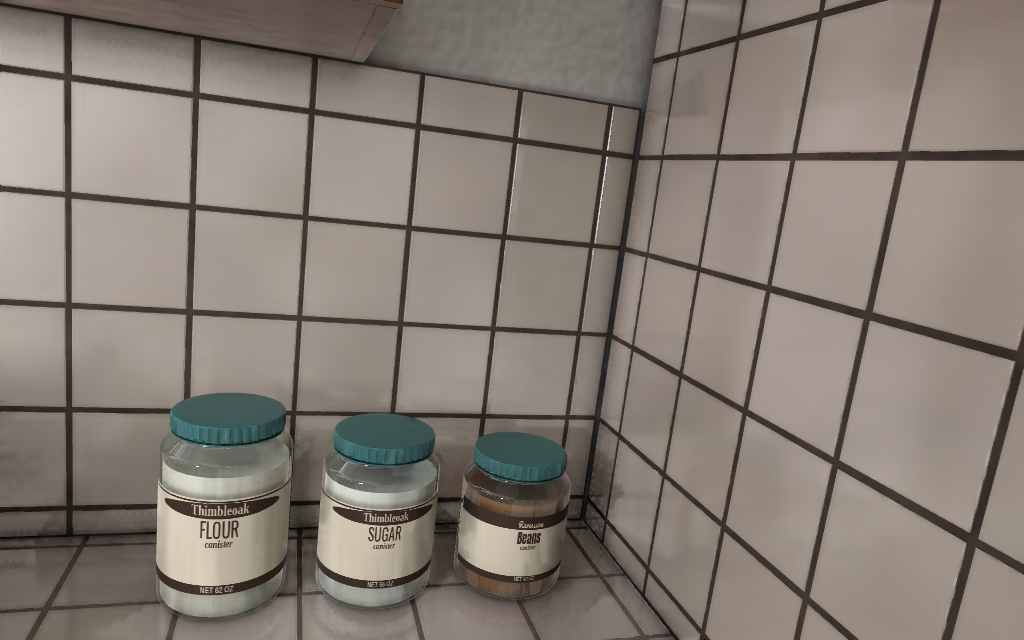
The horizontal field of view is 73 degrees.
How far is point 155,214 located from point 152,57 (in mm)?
153

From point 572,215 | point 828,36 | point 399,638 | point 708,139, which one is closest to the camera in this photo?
point 828,36

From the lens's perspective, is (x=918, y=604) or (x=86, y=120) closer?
(x=918, y=604)

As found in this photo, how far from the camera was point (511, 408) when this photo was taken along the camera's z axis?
2.876 ft

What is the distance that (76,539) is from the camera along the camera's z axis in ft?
2.48

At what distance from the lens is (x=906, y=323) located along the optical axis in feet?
1.53

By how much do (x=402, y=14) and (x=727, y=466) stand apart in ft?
1.87

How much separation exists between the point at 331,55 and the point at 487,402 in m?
0.43

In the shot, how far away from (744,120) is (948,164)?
0.762ft

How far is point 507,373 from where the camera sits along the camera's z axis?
86.5 centimetres

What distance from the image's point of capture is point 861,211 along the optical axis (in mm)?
507

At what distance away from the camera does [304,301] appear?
2.546ft

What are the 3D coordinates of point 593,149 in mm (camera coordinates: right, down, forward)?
(98, -204, 835)

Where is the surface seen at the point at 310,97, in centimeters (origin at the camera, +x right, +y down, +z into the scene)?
(-21.2, -23.5, 73.4)

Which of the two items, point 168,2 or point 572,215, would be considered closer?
point 168,2

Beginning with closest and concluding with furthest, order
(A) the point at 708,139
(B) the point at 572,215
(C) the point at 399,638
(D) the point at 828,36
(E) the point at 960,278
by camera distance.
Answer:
1. (E) the point at 960,278
2. (D) the point at 828,36
3. (C) the point at 399,638
4. (A) the point at 708,139
5. (B) the point at 572,215

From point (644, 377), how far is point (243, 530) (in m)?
0.45

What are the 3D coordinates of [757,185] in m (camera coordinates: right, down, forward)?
(0.220, -0.121, 0.624)

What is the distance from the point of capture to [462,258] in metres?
0.82

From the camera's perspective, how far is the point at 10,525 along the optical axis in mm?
740

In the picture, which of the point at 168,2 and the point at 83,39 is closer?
the point at 168,2

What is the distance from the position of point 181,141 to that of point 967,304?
0.70 metres

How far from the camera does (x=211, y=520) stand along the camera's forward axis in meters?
0.63
